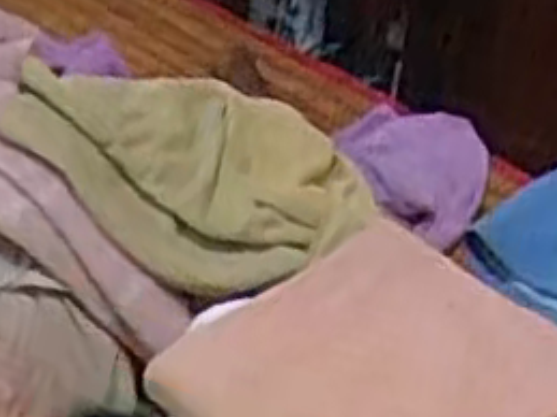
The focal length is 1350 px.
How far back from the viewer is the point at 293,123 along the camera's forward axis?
1273mm

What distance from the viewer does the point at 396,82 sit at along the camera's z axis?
9.303 ft

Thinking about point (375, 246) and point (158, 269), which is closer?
point (375, 246)

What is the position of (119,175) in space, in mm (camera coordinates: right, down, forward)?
(-141, -30, 1193)

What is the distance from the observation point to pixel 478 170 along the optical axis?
5.086 feet

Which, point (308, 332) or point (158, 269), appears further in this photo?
point (158, 269)

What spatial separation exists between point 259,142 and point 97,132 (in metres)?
0.148

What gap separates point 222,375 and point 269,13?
6.783ft

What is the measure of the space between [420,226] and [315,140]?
217mm

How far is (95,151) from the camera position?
1.195 meters

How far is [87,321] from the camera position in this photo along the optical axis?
117.6 cm

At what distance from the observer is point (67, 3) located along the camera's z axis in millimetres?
1952

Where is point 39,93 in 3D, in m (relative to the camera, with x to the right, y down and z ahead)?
(-0.213, -0.102, 1.198)

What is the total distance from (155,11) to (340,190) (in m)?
0.693

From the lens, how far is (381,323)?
933 millimetres

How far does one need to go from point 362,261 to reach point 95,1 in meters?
1.094

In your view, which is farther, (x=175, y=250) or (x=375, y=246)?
(x=175, y=250)

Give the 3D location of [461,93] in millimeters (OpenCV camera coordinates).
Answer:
(360, -227, 2657)

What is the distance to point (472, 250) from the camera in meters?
1.159

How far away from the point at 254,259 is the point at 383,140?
0.430 metres

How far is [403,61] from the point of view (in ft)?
8.863
